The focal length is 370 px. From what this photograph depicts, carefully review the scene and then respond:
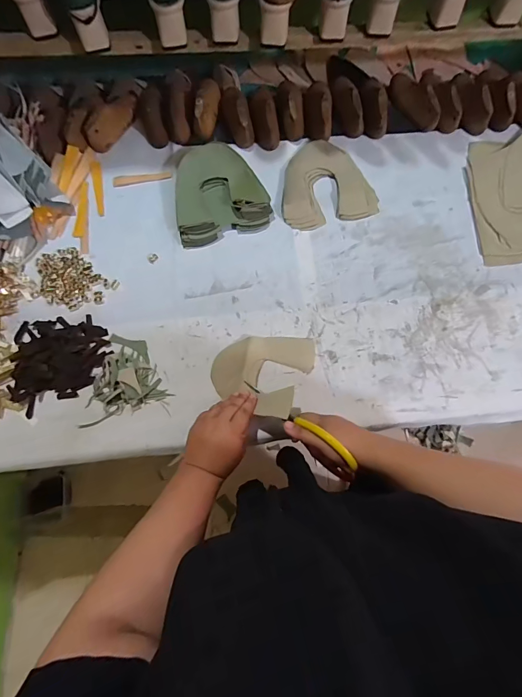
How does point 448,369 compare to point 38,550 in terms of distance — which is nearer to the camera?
point 448,369

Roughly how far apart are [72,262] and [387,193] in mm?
599

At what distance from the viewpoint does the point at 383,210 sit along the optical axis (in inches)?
27.01

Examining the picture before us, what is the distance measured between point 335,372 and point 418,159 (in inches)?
18.12

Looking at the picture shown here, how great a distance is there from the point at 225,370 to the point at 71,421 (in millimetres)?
258

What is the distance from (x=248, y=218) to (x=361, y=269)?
22.5 cm

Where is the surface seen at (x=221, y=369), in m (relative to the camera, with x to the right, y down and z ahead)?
(-0.064, 0.034, 0.598)

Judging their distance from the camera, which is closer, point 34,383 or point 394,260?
point 34,383

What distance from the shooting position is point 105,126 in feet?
2.30

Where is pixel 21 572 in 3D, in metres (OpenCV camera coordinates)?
(-0.818, 0.767, 1.250)

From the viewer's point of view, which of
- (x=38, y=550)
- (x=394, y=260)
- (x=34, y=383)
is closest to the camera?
(x=34, y=383)

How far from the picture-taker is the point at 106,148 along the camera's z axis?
713 mm

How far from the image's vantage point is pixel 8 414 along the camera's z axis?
0.59m

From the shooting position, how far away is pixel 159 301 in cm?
64.8

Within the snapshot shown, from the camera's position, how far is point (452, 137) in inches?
28.66

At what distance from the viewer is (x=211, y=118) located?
714mm

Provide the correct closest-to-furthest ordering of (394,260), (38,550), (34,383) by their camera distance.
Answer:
(34,383) → (394,260) → (38,550)

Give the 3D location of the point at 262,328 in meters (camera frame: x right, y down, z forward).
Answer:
(0.003, -0.035, 0.631)

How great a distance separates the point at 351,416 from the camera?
23.19 inches

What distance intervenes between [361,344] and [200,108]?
1.739 ft

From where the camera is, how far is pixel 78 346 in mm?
610

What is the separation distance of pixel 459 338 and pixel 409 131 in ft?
1.46
